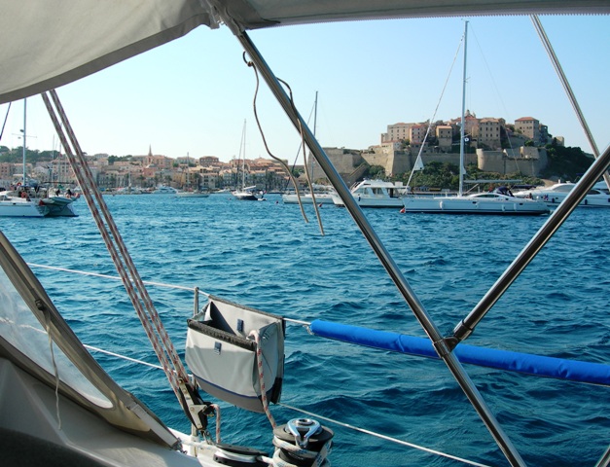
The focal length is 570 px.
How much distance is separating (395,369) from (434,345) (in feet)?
14.4

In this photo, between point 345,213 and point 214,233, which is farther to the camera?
point 345,213

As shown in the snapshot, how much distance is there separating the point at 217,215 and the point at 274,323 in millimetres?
38920

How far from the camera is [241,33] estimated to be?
1221 mm

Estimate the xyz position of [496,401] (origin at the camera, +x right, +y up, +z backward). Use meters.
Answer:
(1.62, -1.42, -4.86)

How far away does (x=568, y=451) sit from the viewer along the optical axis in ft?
12.8

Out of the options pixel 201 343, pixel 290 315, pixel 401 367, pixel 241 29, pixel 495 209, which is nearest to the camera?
pixel 241 29

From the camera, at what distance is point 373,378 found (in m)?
5.25

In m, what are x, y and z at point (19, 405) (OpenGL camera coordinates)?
(-0.89, -0.53, -1.79)

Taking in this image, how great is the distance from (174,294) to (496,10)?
27.5 feet

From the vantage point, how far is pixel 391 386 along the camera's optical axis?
506cm

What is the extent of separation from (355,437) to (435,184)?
6881cm

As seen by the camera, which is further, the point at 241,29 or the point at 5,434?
the point at 5,434

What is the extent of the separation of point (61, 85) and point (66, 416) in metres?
1.06

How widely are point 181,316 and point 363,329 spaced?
561 centimetres

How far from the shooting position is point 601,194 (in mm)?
41312

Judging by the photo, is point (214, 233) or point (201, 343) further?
point (214, 233)

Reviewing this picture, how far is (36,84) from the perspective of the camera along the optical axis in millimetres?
1388

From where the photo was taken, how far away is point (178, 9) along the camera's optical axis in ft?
3.77

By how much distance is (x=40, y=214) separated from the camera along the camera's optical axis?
2966 centimetres

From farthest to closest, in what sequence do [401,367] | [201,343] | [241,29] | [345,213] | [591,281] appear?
1. [345,213]
2. [591,281]
3. [401,367]
4. [201,343]
5. [241,29]

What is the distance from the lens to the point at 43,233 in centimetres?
2233

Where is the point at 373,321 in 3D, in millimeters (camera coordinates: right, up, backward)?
(957, -1237, -8062)
